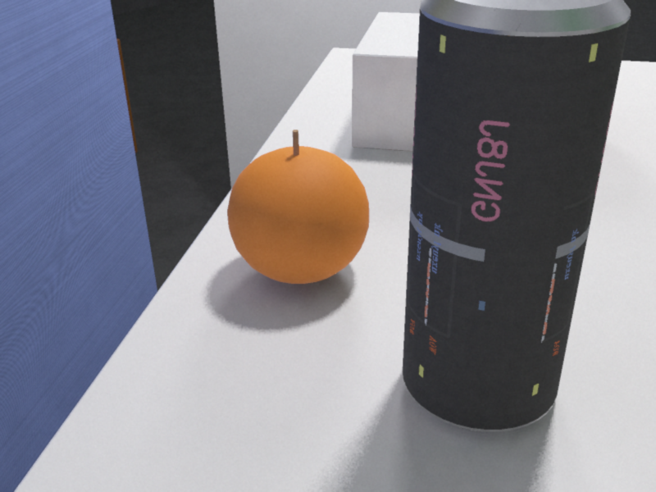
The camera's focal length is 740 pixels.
The can at (503, 198) or the spot at (415, 268): which one is farther away from the camera? Reply in plain English. -> My answer is the spot at (415, 268).
does the spot at (282, 38) sit closer to the lens than the spot at (369, 155) does
Write 1 for yes and 0 for no. -> 0
Find the distance between the spot at (621, 117) and the camera. Reply in plain English. -> 47.4 cm.
Which is closer to where the photo was taken from, the spot at (372, 234) or the spot at (373, 43)? Reply in plain English. -> Looks like the spot at (372, 234).
Determine the distance from the spot at (373, 43) to the can at (503, 198). Reply in plain English. -> That's roughly 25.9 cm.
The spot at (372, 234) to the spot at (396, 362), how far? Reply in plain English. -> Roughly 9.4 cm.
i need the depth for the spot at (396, 362)
Reply in plain English. -> The spot at (396, 362) sits about 27.0 cm away.
